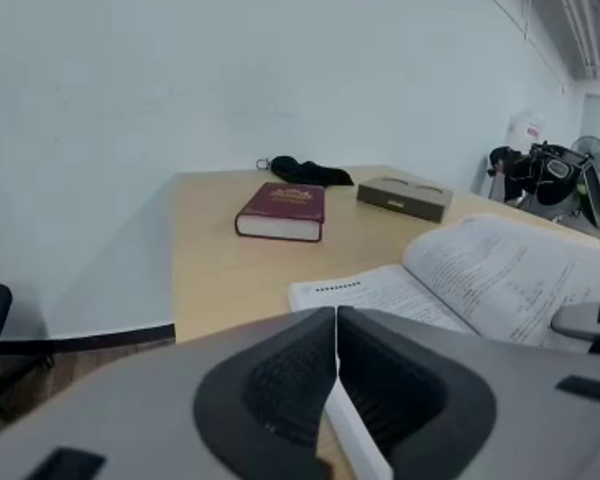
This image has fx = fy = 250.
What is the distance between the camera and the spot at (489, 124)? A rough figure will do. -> It's 154 centimeters away.
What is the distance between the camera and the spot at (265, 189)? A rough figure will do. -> It's 57 centimeters away.
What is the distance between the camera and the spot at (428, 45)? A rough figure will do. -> It's 98 centimeters away.
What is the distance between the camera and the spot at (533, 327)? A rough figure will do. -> It's 20 centimeters away.
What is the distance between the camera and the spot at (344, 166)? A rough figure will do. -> It's 111 centimeters away.
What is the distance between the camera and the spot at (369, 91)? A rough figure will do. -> It's 97 centimeters away.
